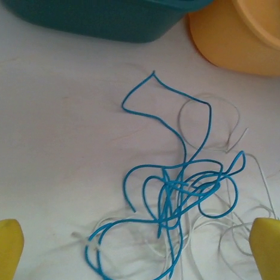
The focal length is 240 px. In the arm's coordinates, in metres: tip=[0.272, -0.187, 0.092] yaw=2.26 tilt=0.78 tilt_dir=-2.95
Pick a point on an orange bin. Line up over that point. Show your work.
Orange bin: at (263, 42)
Spot straight below the gripper: (88, 216)
Gap right in the image ≈ 0.113 m
Gap up in the image ≈ 0.125 m
Image right, in the arm's axes = (cos(yaw), sin(yaw)) = (cos(2.26), sin(2.26)) = (-0.636, 0.772)
Image up, in the arm's axes = (-sin(yaw), cos(yaw)) = (-0.772, -0.636)
Move = gap right * image right + gap up * image up = 0.113 * (-0.636, 0.772) + 0.125 * (-0.772, -0.636) = (-0.168, 0.008) m
Goal = tip + move = (0.272, -0.187) + (-0.168, 0.008) = (0.104, -0.179) m
Length of the move = sqrt((-0.168)^2 + 0.008^2) = 0.168 m
Lined up to begin with (within 0.02 m)? 0.168 >= 0.02, so no
